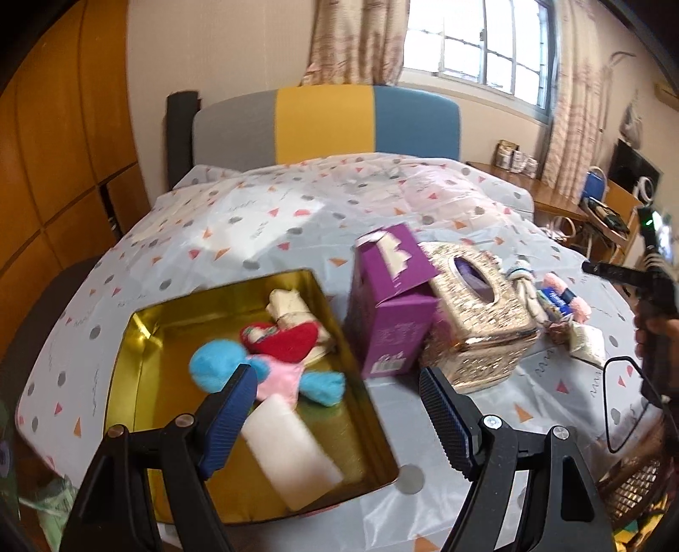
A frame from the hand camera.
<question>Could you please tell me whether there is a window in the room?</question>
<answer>Yes, there is.</answer>
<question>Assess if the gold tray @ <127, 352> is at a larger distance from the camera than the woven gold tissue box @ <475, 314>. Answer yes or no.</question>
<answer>yes</answer>
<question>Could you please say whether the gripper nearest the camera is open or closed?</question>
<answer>It is open.</answer>
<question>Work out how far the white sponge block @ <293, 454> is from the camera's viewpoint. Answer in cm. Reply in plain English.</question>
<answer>The distance from the camera to the white sponge block @ <293, 454> is 18.5 cm.</answer>
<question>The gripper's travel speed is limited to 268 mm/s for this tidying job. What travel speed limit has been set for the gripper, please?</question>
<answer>268 mm/s</answer>
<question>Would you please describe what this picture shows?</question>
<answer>A bedroom with a patterned sheet over the bed, on which sit a shiny gold tray of soft items, a purple carton, an ornate gold box and some small toys, with black gripper jaws in the foreground.</answer>
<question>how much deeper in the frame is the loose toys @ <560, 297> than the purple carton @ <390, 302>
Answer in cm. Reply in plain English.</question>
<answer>From the camera, the loose toys @ <560, 297> is more distant than the purple carton @ <390, 302> by 15.1 cm.</answer>
